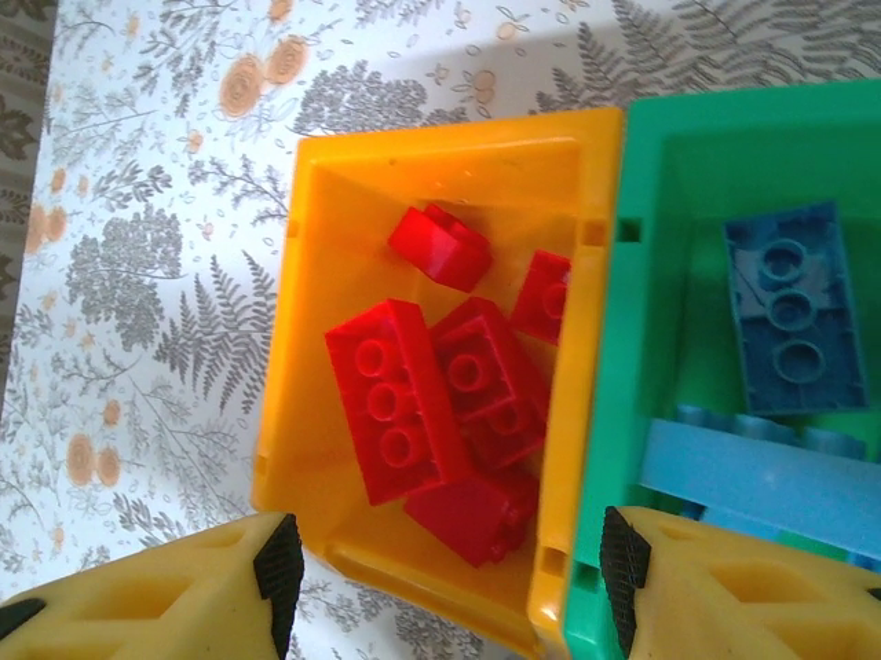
Q1. Were the red lego near (410, 447) and the blue lego near (788, 261) swapped, would the camera then see the red lego near (410, 447) to the right or left of the blue lego near (788, 261)?
Options: left | right
A1. right

Q2. To find the red lego near (410, 447) in the image after spotting the blue lego near (788, 261), should I look left or right?
Options: left | right
A2. left

